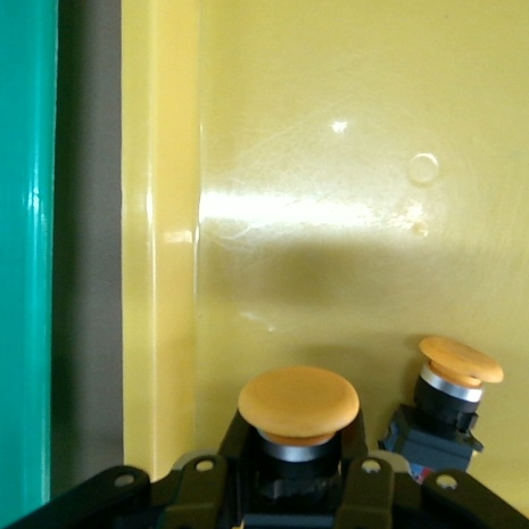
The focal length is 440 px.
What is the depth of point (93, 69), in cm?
20.6
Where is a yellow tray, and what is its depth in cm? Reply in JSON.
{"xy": [358, 179], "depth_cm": 21.3}
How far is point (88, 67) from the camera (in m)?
0.21
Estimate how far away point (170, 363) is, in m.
0.20
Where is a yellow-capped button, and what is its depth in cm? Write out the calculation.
Pixel: (298, 404)
Endpoints: (238, 406), (358, 406)
Apparent size = 358 - 238 = 120 px
Real size ≈ 3.7 cm
Distance = focal length · real size / apparent size = 440 · 3.7 / 120 = 13.6 cm
